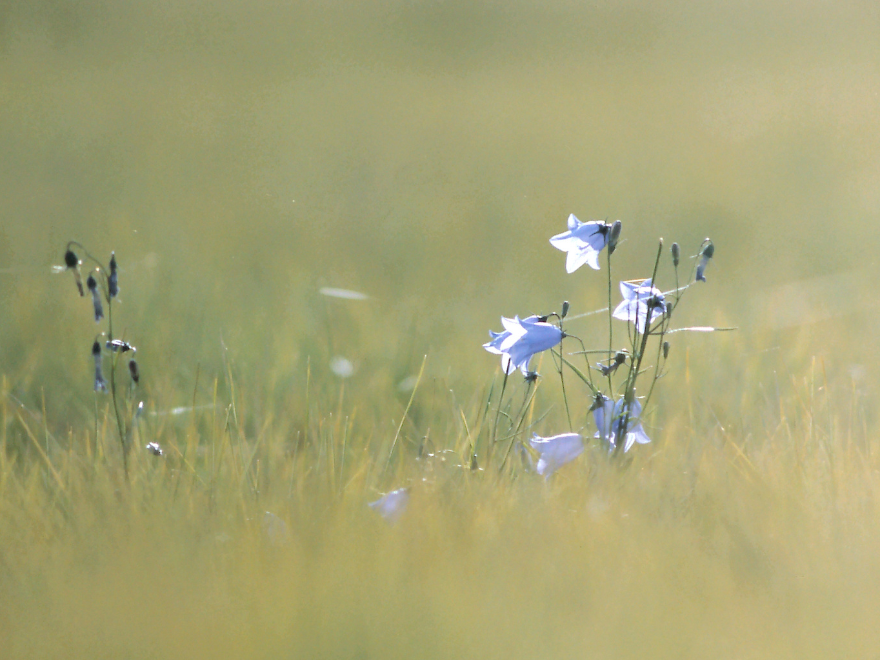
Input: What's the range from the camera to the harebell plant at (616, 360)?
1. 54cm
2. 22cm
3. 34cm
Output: 3.
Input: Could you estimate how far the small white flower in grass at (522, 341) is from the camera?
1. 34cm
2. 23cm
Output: 1.
